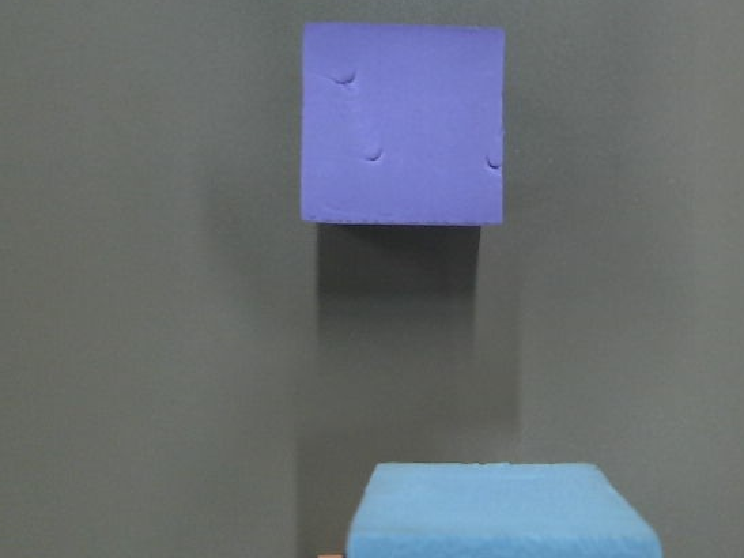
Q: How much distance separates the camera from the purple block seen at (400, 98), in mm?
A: Approximately 195 millimetres.
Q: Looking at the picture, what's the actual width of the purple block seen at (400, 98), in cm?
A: Approximately 6.1 centimetres.
